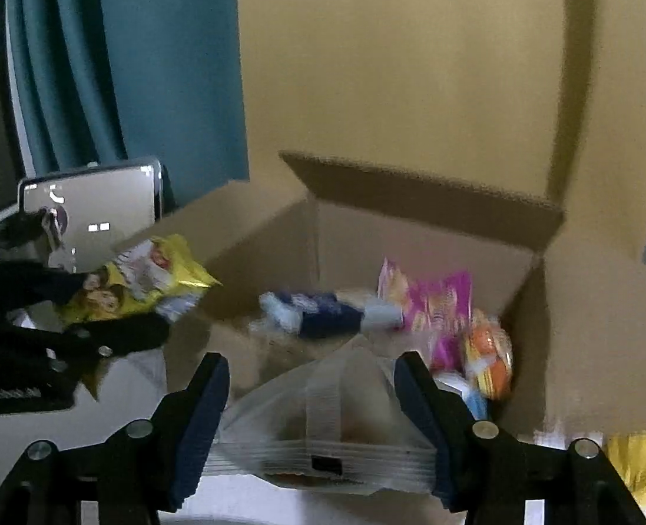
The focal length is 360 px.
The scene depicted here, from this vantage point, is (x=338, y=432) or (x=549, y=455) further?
(x=338, y=432)

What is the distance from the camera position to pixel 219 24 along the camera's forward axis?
0.359 m

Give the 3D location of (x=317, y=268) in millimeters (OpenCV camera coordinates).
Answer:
(-7, 8, 473)

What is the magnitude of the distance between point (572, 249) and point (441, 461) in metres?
0.313

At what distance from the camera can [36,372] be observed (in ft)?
0.330

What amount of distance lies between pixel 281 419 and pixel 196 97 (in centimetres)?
43.4

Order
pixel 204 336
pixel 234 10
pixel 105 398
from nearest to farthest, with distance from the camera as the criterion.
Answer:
pixel 204 336 < pixel 105 398 < pixel 234 10

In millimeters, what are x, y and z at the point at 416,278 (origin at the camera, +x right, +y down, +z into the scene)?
(108, 19, 411)

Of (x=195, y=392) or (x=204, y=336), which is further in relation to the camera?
(x=204, y=336)

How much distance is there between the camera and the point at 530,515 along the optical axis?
0.212 meters

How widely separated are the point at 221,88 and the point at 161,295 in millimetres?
336

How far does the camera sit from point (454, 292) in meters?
0.359

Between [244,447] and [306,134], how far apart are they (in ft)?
1.126

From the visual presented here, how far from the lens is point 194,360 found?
25.0 cm

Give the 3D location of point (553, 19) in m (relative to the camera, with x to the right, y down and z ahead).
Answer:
(0.210, -0.219, 0.223)

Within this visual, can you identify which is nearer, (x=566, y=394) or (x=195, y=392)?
(x=195, y=392)

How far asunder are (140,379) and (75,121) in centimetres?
42.0

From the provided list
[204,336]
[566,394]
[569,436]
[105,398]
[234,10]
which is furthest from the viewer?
[234,10]

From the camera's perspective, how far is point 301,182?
1.375 feet

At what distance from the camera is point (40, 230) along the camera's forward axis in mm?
297

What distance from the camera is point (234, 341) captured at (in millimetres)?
223

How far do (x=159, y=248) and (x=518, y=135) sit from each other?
1.071 feet

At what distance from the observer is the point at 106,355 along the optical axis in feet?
0.458
